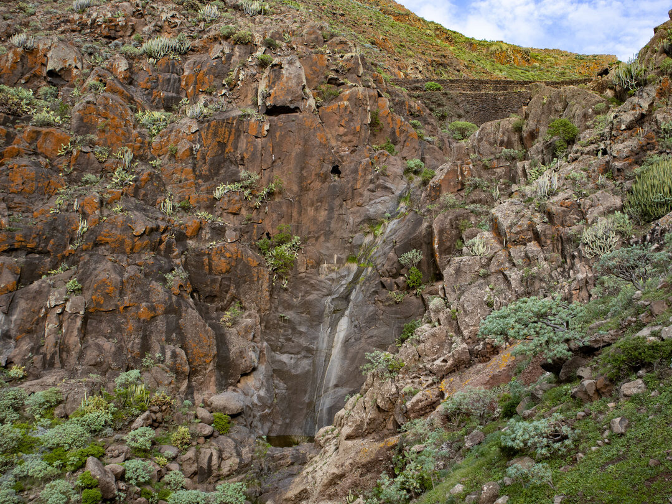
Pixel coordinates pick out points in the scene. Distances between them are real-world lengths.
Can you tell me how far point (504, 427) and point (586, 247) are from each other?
7.96 m

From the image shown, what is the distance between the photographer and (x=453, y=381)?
554 inches

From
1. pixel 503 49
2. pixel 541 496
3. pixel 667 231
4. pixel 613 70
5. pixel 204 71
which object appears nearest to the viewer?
pixel 541 496

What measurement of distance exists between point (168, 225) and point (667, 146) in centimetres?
2247

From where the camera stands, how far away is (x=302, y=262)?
24.6 meters

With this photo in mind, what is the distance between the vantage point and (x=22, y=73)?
85.5 feet

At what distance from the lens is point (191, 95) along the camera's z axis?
28.0 m

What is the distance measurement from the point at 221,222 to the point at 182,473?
41.3 ft

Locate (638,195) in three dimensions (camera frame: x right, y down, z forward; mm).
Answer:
(10928, -2031, 14813)

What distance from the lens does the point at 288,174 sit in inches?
1018

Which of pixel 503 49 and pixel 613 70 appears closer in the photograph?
pixel 613 70

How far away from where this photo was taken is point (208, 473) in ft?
55.0

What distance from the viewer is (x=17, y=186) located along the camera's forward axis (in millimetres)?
21121

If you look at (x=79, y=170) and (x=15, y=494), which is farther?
(x=79, y=170)

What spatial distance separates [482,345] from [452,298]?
327 centimetres

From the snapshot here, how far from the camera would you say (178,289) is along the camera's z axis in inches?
818

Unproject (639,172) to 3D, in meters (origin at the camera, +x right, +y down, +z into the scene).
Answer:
(11.62, -3.03, 15.69)

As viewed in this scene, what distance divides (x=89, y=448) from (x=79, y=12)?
99.1 feet

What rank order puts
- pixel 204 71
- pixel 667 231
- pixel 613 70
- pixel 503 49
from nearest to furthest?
pixel 667 231 < pixel 613 70 < pixel 204 71 < pixel 503 49

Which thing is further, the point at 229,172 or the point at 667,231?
the point at 229,172

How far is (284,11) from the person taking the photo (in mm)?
34560

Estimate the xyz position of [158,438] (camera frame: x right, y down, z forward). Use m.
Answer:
(-6.84, 7.24, 17.00)

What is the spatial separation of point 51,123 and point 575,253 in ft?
86.1
